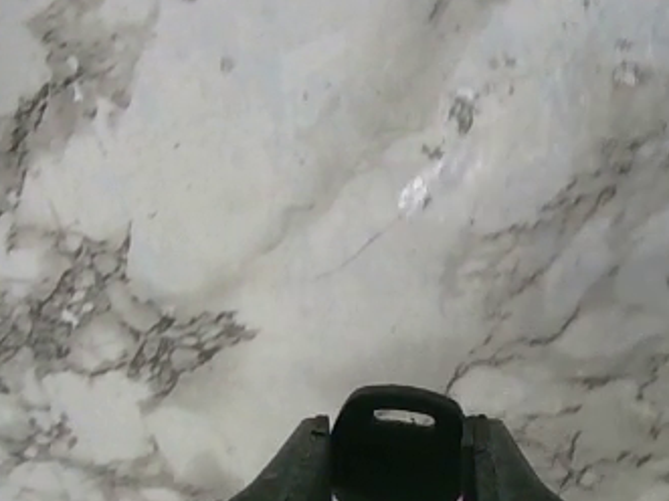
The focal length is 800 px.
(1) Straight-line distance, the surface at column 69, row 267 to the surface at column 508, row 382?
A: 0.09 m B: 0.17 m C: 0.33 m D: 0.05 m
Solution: B: 0.17 m
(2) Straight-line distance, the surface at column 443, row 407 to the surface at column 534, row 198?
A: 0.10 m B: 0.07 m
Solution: B: 0.07 m
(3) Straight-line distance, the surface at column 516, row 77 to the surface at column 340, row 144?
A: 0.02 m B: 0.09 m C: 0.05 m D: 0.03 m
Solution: C: 0.05 m
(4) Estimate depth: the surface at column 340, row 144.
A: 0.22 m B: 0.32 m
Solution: A: 0.22 m
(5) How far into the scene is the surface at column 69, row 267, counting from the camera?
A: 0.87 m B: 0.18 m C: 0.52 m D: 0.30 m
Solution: D: 0.30 m
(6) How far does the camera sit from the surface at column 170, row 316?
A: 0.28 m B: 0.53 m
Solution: A: 0.28 m
